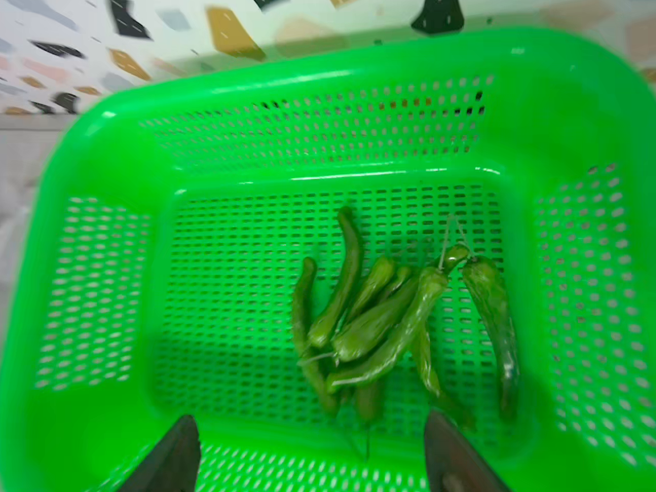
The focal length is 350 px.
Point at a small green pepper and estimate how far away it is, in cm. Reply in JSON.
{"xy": [324, 326], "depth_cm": 24.1}
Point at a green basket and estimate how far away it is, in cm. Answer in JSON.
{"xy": [509, 129], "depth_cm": 22.3}
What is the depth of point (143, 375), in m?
0.30
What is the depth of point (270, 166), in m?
0.29
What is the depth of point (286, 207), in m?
0.30
